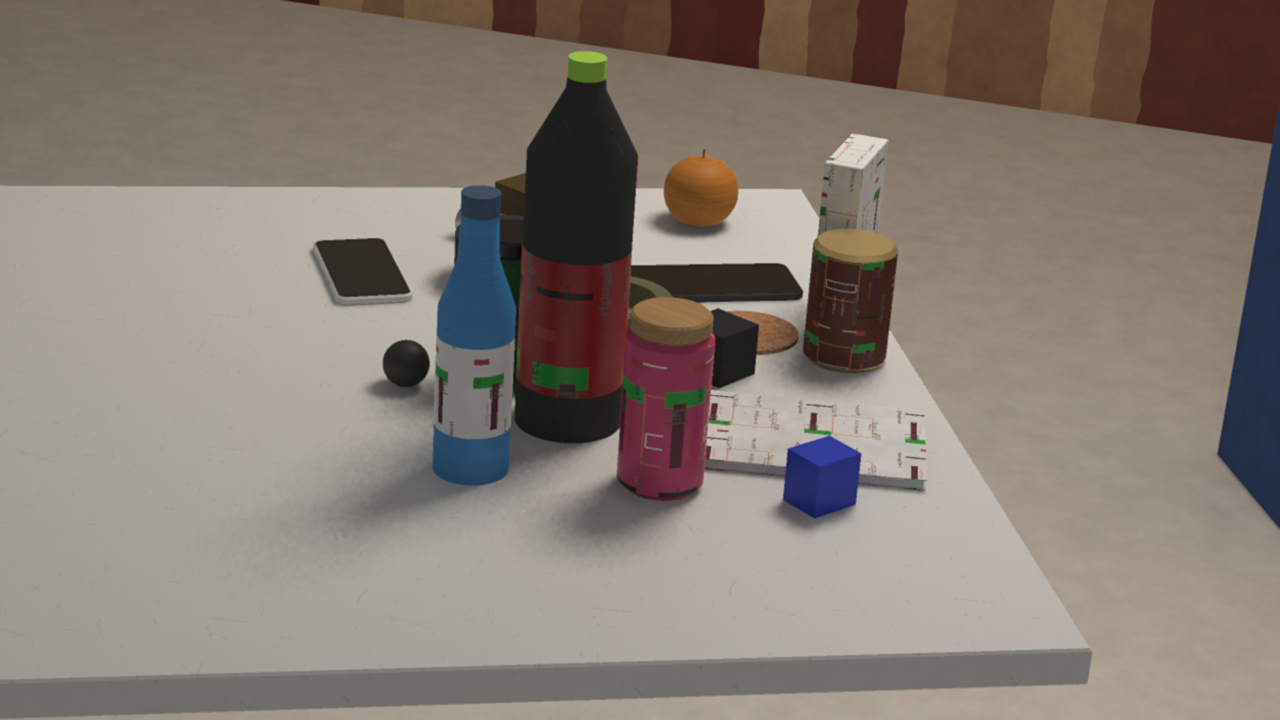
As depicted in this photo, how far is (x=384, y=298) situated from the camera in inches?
86.90

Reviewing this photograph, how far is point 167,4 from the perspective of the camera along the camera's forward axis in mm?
5629

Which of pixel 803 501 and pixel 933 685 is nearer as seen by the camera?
pixel 933 685

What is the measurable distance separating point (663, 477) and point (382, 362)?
302mm

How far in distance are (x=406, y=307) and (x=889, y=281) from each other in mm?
438

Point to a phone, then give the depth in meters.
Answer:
(362, 271), 2.257 meters

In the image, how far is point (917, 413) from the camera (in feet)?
6.702

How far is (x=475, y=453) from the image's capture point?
74.05 inches

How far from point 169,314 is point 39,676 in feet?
2.002

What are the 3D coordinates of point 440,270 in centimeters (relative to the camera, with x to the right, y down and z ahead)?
(-18.8, -8.4, 229.3)

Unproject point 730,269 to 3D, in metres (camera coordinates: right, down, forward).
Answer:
(0.086, -0.086, 2.319)

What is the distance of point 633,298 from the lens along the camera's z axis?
223.5 centimetres

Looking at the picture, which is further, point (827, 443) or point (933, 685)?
point (827, 443)

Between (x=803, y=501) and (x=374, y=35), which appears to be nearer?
(x=803, y=501)

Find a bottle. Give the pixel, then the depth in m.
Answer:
(576, 263), 1.907 m

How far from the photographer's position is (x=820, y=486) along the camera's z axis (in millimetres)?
1868

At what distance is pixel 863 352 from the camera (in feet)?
6.971

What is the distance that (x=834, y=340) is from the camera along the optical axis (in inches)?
83.50

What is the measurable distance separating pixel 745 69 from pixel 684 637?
3.848 meters
